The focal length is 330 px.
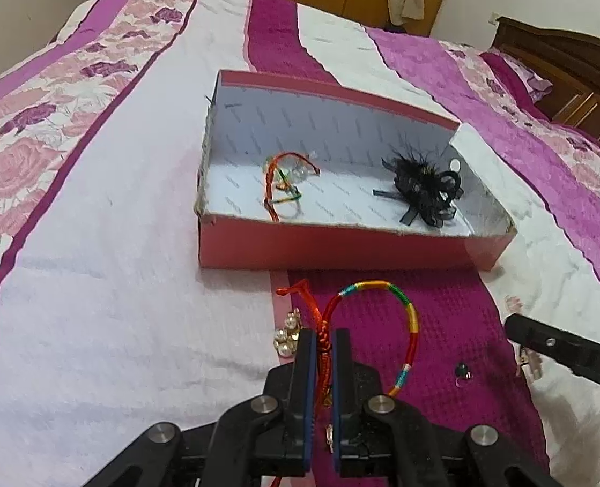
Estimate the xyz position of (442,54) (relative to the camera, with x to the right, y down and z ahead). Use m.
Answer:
(0.583, -0.810, 1.134)

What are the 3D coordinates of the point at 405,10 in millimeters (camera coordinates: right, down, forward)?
(809, -1899, 2075)

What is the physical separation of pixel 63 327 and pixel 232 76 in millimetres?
242

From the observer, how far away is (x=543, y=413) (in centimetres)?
17.3

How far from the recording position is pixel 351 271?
239 mm

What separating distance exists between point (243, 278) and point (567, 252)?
17.20 inches

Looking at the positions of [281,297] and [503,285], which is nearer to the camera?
[281,297]

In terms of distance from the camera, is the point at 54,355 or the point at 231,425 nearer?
the point at 231,425

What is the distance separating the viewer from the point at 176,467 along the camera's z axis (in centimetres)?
5.8

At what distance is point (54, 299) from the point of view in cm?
16.4

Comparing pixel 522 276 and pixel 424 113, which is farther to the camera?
pixel 424 113

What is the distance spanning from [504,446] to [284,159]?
317 millimetres

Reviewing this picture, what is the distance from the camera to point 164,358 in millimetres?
160

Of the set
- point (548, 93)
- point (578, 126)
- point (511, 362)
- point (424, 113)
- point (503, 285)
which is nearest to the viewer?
point (511, 362)

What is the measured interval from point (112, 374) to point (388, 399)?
0.144 meters

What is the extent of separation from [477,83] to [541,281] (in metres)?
1.194

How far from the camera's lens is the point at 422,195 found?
0.305 metres

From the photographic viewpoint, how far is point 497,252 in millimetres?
266

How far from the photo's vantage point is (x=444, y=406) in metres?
0.172

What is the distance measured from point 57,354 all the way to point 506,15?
99.48 inches

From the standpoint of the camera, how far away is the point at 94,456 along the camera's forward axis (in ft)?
0.369

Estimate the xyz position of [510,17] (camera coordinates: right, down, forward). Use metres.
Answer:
(1.316, -1.498, 1.427)

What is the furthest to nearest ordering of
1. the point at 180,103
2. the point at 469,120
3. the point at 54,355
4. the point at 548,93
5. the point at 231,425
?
the point at 548,93
the point at 469,120
the point at 180,103
the point at 54,355
the point at 231,425
